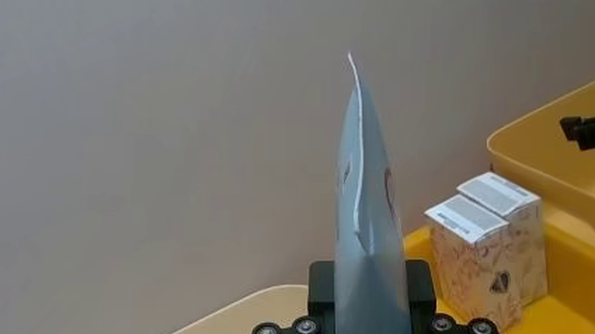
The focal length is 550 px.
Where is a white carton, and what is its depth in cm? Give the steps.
Location: (512, 204)
Edge pixels: (486, 173), (546, 277)
Size in pixels = sqrt((546 - 486)^2 + (277 - 173)^2) = 120 px
Actual size: about 9.9 cm
Distance = focal length * actual size / size in pixels = 550 * 9.9 / 120 = 45.4 cm
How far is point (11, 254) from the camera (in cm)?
36.1
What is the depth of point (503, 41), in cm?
48.0
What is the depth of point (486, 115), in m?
0.499
